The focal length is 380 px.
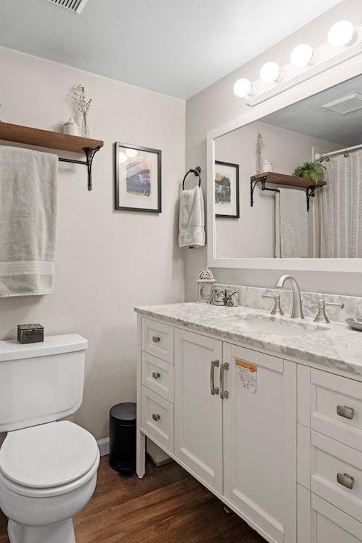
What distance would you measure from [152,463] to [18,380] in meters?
0.97

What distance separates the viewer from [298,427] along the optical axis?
123 centimetres

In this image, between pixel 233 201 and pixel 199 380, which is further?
pixel 233 201

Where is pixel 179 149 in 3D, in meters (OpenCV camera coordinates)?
(-0.01, -0.88, 2.68)

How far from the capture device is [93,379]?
92.8 inches

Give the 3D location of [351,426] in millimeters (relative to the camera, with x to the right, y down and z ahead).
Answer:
(475, 430, 1083)

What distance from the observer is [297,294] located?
1807mm

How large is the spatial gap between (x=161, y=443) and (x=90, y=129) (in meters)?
1.83

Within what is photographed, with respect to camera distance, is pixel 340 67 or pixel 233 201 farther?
pixel 233 201

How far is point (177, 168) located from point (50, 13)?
1.23 m

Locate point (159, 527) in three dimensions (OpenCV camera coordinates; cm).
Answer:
(-10, 114, 176)

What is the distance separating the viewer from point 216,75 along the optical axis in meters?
2.30

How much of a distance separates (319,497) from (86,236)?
174 cm

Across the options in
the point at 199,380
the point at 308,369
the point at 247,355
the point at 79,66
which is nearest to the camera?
the point at 308,369

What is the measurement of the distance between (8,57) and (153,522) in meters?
2.45

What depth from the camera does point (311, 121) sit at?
1.78 metres

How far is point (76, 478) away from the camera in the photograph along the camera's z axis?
1.43 m

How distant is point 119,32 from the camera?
1.86 meters

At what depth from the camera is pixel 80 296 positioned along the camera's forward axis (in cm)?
229

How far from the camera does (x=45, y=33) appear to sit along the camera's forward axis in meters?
1.87

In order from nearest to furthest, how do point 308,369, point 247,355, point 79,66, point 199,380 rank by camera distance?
point 308,369 → point 247,355 → point 199,380 → point 79,66

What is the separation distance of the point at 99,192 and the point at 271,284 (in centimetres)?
117
